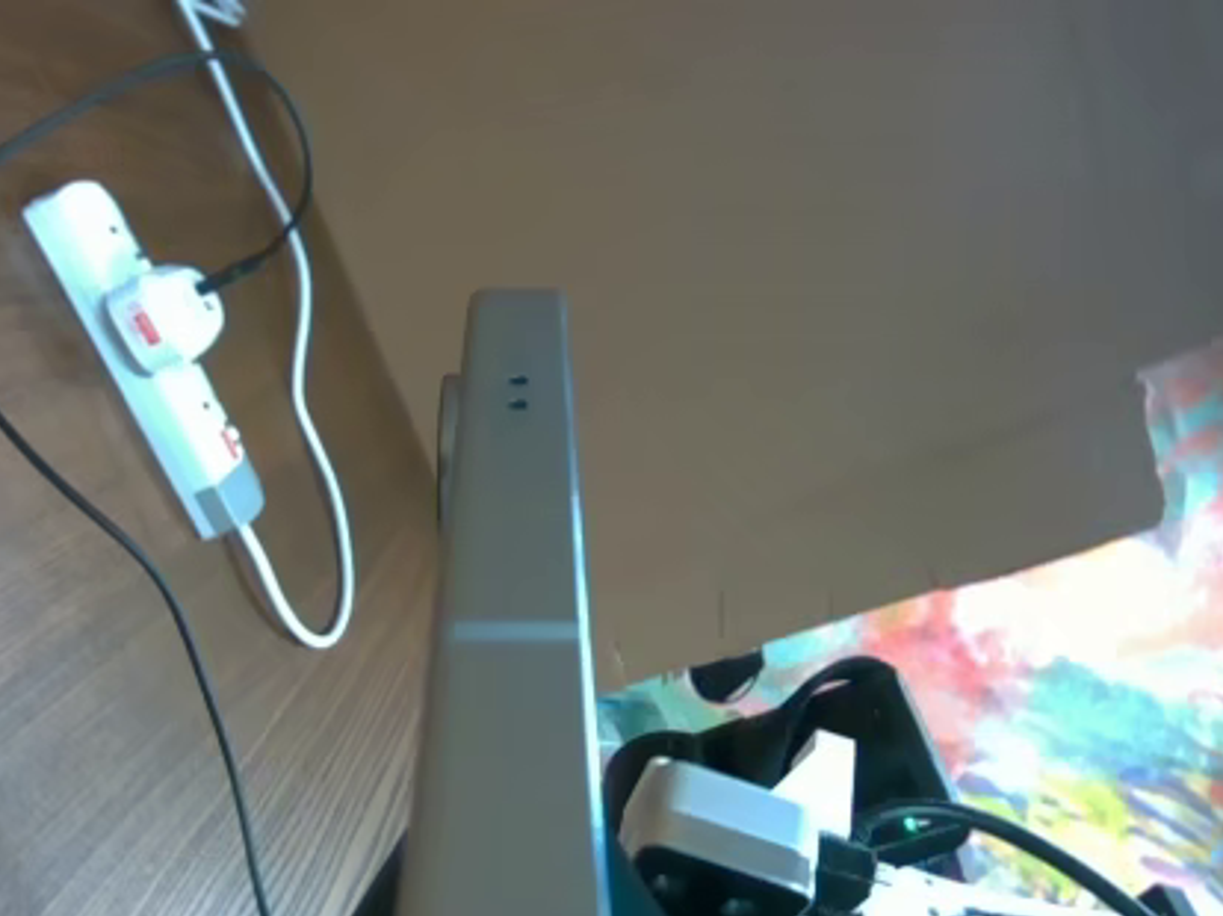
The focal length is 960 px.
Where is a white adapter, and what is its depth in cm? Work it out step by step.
Location: (152, 320)
Endpoints: (79, 182), (258, 508)
Size in the image = √((258 - 79)² + (508 - 182)²) = 372 px
True size ≈ 20.1 cm
Depth = focal length · true size / size in the image = 960 · 20.1 / 372 = 51.9 cm
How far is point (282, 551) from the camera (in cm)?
64.0
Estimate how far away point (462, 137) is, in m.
0.846
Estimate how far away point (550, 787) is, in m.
0.073
